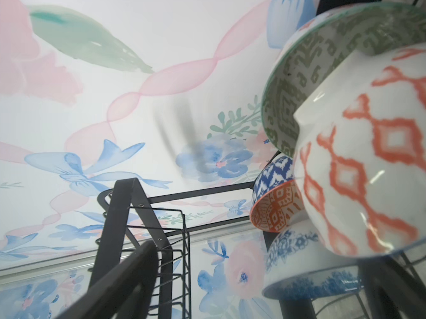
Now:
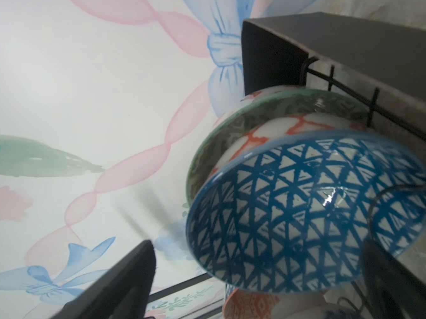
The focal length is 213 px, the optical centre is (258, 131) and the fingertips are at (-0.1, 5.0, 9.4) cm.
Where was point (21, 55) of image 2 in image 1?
out of view
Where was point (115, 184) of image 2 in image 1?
[158, 89]
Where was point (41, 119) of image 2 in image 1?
[110, 2]
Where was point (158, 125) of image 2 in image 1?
[212, 37]
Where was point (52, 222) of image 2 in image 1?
[95, 114]
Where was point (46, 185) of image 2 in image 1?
[99, 74]
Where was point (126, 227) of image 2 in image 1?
[157, 135]
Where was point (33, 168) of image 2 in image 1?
[92, 53]
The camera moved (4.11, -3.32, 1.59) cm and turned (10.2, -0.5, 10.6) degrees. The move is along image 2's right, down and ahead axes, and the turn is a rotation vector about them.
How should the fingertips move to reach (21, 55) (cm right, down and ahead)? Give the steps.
Match in image 1: out of view, so can't triangulate
Estimated depth ≈ 13.8 cm
Right of the camera ≈ -15.4 cm
Down from the camera ≈ -4.7 cm
Offset = (right, down, depth) - fingertips = (-15.4, -4.7, 13.8) - (-0.1, 5.0, 9.4) = (-15.3, -9.7, 4.4) cm
Between the fingers? no
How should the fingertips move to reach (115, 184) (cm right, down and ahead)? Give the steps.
Match in image 1: (158, 89)
Lens distortion: small
Without the rotation = (158, 89) rotated by (-10.2, 0.5, -10.6) degrees = (159, 146)
Disparity in x = 159 - 115 = 44 px
Pixels from centre = 159 - 258 = -99 px
Depth = (focal length · move right - pixels from centre · move ahead) / disparity = (213 · 4.11 - (-99) · 1.59) / 44 = (875.43 - (-157.41)) / 44 = 1032.84 / 44 = 23.5 cm
Right of the camera ≈ -15.7 cm
Down from the camera ≈ 5.4 cm
Offset = (right, down, depth) - fingertips = (-15.7, 5.4, 23.5) - (-0.1, 5.0, 9.4) = (-15.6, 0.4, 14.1) cm
Between the fingers? no
